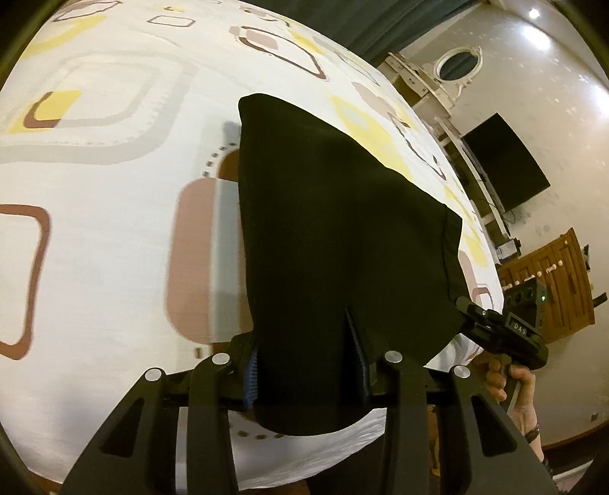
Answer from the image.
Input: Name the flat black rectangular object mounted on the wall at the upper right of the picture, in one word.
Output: Television
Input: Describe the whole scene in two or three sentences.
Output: A black piece of folded fabric lies on a bed covered with a white sheet patterned with brown, yellow and grey rounded shapes. Black gripper jaws are at the bottom edge, and a hand holds another black gripper device at the right, touching the fabric. Behind the bed are a dark curtain, a white dresser with an oval mirror, a wall-mounted television and a wooden piece of furniture.
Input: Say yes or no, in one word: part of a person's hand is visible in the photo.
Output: Yes
Input: Now find how far the spot at (445,187) is from the bed near (114,244). Tell me briefly.
Output: Approximately 74.2 centimetres.
